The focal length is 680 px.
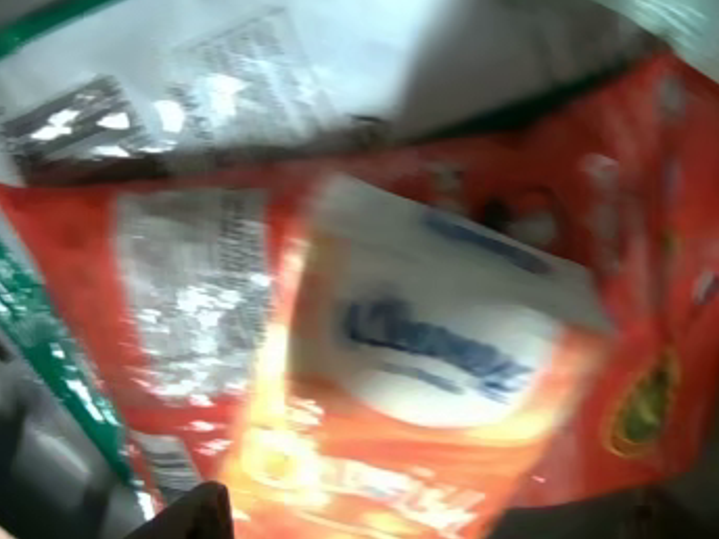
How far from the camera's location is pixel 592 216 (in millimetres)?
122

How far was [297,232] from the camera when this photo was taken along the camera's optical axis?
104 millimetres

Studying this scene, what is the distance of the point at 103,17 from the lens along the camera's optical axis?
0.14 metres

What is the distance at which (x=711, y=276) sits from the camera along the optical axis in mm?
145

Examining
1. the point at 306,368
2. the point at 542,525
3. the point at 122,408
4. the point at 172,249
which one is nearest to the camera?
the point at 306,368

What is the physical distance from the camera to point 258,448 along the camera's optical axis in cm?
11.5

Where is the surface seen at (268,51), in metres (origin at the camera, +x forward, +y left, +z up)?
(0.139, 0.018, 0.044)

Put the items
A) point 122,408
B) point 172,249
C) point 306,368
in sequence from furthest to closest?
point 122,408, point 172,249, point 306,368

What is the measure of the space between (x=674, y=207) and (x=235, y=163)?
91mm

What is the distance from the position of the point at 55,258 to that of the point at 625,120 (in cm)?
11.4

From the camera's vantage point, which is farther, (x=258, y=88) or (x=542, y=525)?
(x=542, y=525)

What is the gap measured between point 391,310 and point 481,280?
0.01m

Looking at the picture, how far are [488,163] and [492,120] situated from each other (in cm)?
2.4

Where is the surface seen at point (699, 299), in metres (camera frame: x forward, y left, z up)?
(0.148, -0.077, -0.007)

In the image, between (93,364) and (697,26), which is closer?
(697,26)

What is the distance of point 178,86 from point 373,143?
4.1 centimetres

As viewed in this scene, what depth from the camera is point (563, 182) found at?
120mm

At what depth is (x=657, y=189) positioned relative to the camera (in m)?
0.13

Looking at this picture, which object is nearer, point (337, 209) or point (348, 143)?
point (337, 209)

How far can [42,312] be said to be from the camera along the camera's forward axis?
17.6 cm

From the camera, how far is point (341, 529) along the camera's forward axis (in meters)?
0.12

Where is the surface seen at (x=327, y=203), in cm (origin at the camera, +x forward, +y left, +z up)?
(10.7, 0.5, 1.0)

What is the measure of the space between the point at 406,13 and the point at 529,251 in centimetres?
5.5
